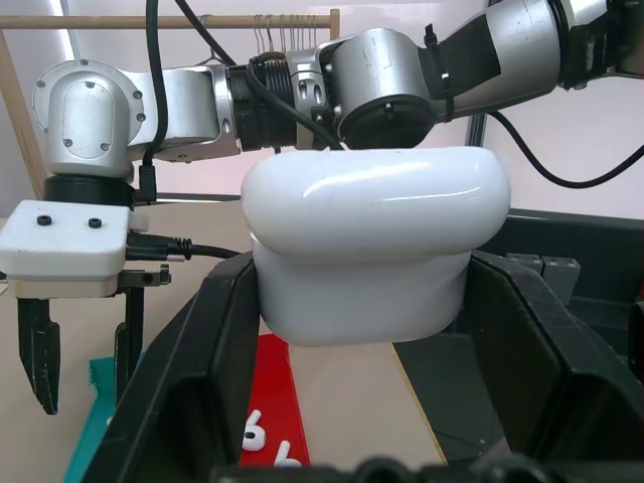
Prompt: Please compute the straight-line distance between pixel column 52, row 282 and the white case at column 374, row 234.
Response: About 175mm

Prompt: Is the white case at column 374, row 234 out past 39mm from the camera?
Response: Yes

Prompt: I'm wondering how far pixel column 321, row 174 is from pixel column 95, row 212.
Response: About 174mm

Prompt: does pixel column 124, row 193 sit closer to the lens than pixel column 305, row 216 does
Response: No

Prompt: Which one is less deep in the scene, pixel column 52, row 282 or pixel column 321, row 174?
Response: Pixel column 321, row 174

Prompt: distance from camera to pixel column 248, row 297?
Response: About 84mm

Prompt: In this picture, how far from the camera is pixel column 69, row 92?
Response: About 215mm

